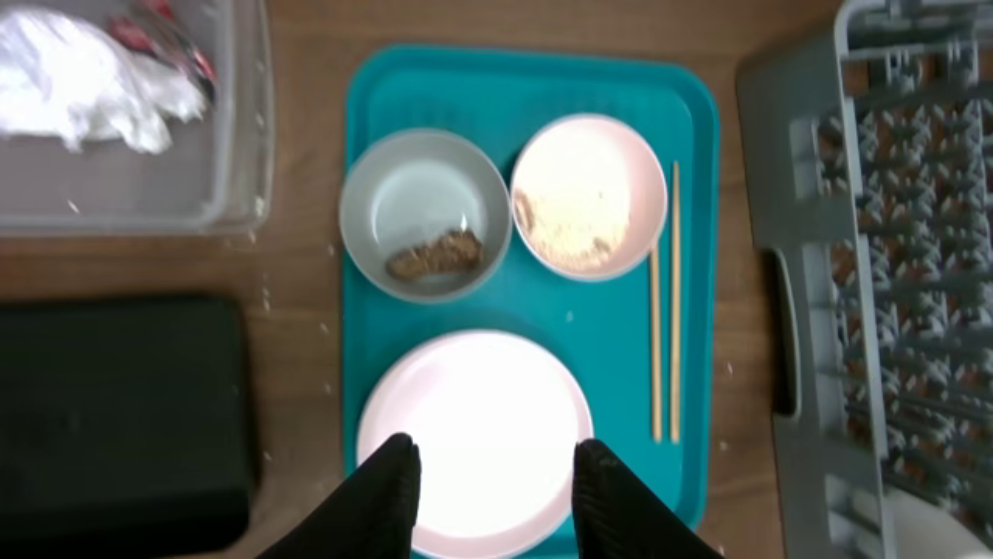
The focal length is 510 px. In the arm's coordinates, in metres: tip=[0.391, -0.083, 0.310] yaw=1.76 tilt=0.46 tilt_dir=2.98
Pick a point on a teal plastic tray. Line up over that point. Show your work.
Teal plastic tray: at (481, 93)
Where the gripper would land: (430, 311)
Gap right in the picture ≈ 0.040 m
Gap up in the picture ≈ 0.176 m
Picture right, in the arm's axes = (cos(yaw), sin(yaw)) = (cos(1.76), sin(1.76)) = (-0.188, 0.982)
Picture up, in the arm's axes = (-sin(yaw), cos(yaw)) = (-0.982, -0.188)
Move = gap right × picture right + gap up × picture up = 0.040 × (-0.188, 0.982) + 0.176 × (-0.982, -0.188) = (-0.180, 0.006) m
Goal = tip + move = (0.391, -0.083) + (-0.180, 0.006) = (0.211, -0.077) m
Length of the move = √((-0.180)² + 0.006²) = 0.180 m
Lined up already (within 0.02 m)? 0.180 ≥ 0.02, so no
